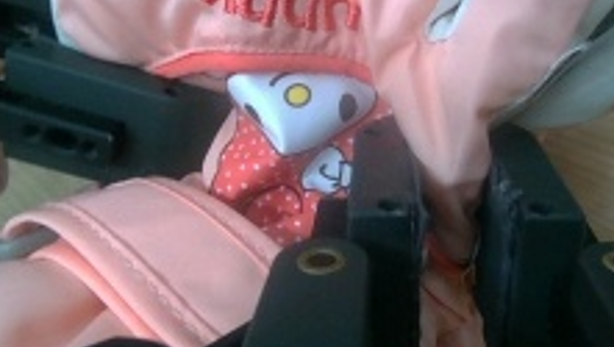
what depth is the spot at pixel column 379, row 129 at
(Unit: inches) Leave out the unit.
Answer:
3.9
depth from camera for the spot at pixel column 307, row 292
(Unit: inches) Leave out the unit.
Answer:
2.5
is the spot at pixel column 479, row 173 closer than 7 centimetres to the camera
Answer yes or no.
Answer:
No.
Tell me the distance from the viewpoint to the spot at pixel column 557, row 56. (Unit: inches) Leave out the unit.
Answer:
3.1
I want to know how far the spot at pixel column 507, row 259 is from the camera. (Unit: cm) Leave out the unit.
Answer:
7.5
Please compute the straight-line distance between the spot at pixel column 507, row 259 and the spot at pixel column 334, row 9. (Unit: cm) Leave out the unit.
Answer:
4.7
